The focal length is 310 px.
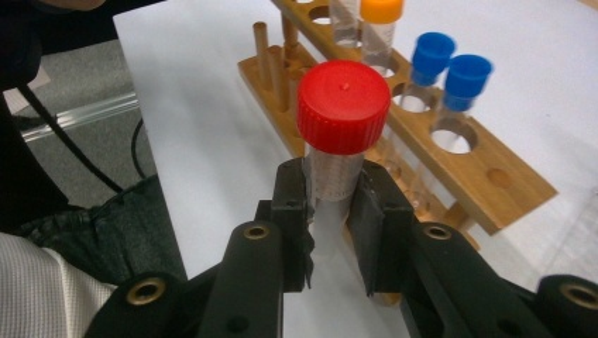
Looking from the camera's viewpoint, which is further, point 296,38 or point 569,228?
point 296,38

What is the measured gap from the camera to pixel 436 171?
0.467ft

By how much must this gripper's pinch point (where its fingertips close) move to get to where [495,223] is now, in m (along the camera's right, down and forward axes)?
(0.071, 0.016, 0.010)

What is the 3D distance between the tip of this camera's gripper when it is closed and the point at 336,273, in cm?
10.4

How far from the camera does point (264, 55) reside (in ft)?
0.763

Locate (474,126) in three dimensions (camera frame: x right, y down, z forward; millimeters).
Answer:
(86, -21, 150)

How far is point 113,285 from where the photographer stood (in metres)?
0.257

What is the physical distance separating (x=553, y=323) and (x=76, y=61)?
5.689 ft

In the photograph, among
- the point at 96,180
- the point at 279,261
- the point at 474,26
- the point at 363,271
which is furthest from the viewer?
the point at 96,180

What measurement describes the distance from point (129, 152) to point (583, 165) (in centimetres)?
116.9

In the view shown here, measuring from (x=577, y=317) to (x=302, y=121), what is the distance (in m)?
0.056

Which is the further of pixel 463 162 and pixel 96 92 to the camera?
pixel 96 92

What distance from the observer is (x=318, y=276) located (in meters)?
0.195

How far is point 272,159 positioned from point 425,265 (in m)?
0.192

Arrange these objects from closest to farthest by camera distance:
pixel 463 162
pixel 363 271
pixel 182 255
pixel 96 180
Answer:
1. pixel 363 271
2. pixel 463 162
3. pixel 182 255
4. pixel 96 180

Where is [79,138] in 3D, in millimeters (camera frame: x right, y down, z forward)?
(-797, -109, 1109)

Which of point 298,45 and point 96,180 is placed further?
point 96,180

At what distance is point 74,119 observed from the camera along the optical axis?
115.9cm

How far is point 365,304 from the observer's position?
185mm

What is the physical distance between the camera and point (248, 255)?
0.205 feet

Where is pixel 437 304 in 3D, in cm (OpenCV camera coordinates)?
(2.5, 2.4, 5.5)

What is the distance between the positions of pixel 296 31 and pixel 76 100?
130.2 cm

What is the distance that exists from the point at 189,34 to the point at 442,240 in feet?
1.169

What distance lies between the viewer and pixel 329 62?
0.058 m

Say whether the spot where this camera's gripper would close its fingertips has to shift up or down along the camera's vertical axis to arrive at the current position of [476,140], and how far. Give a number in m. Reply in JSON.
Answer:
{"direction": "up", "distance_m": 0.020}

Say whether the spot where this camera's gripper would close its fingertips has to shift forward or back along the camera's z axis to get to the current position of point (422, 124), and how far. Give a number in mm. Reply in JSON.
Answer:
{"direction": "forward", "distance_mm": 39}

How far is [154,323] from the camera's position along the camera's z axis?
50 millimetres
